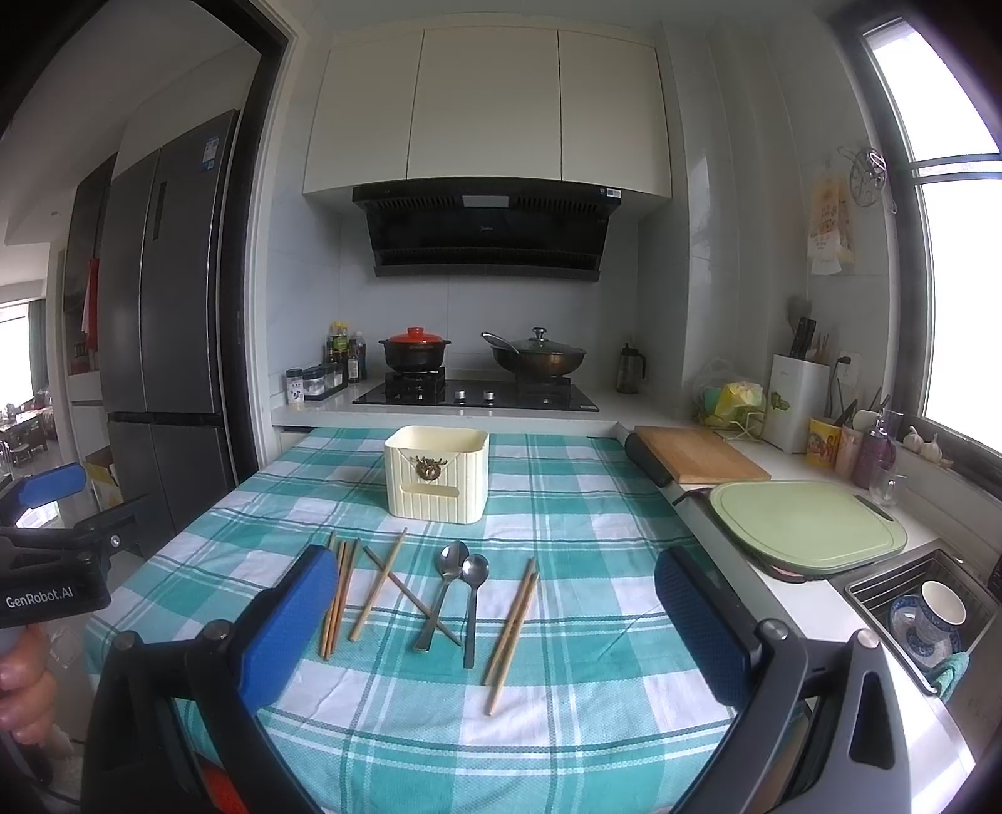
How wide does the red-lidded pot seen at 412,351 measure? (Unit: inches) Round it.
Something like 8 inches.
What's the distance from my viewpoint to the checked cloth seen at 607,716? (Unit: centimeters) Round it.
The camera is 27 centimeters from the checked cloth seen at 607,716.
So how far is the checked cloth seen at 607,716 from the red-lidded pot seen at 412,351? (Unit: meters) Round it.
It's about 1.16 meters.
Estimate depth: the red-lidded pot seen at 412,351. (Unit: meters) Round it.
It's 1.23 meters away.
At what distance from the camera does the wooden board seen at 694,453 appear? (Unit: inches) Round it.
29 inches from the camera.
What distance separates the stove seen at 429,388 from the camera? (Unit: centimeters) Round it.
The camera is 127 centimeters from the stove seen at 429,388.
